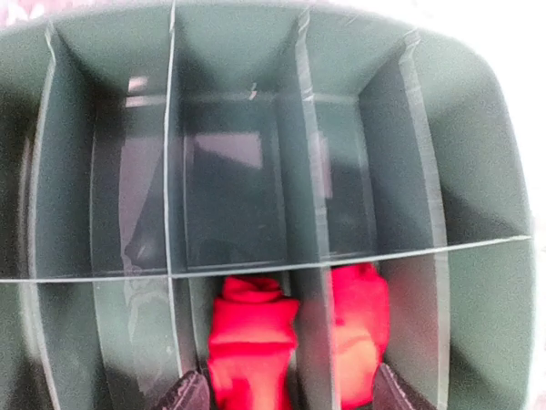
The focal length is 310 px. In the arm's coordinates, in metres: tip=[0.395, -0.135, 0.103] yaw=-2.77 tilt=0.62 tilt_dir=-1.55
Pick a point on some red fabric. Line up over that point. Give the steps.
Red fabric: pixel (253, 341)
Spot straight below the gripper: (264, 348)
Offset right in the image: about -0.005 m
Offset up in the image: about 0.003 m
Image right, in the arm's axes = (cos(yaw), sin(yaw)) = (cos(-2.77), sin(-2.77)) = (-0.932, -0.363)
Image up, in the arm's axes = (-sin(yaw), cos(yaw)) = (0.363, -0.932)
Move = offset right * image right + offset up * image up = -0.005 * (-0.932, -0.363) + 0.003 * (0.363, -0.932) = (0.006, -0.001) m
New position = tip + move = (0.395, -0.135) + (0.006, -0.001) = (0.401, -0.136) m
Length of the move = sqrt(0.006^2 + (-0.001)^2) = 0.006 m
Lined up before moving (within 0.02 m)? 0.006 < 0.02, so yes
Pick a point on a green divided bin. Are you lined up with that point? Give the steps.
Green divided bin: pixel (188, 145)
Spot straight below the gripper: (264, 348)
Offset right in the image: about -0.039 m
Offset up in the image: about 0.111 m
Image right, in the arm's axes = (cos(yaw), sin(yaw)) = (cos(-2.77), sin(-2.77)) = (-0.932, -0.363)
Image up, in the arm's axes = (-sin(yaw), cos(yaw)) = (0.363, -0.932)
Move = offset right * image right + offset up * image up = -0.039 * (-0.932, -0.363) + 0.111 * (0.363, -0.932) = (0.077, -0.089) m
New position = tip + move = (0.395, -0.135) + (0.077, -0.089) = (0.472, -0.224) m
Length of the move = sqrt(0.077^2 + (-0.089)^2) = 0.118 m
Lined up (within 0.02 m)? 0.118 >= 0.02, so no
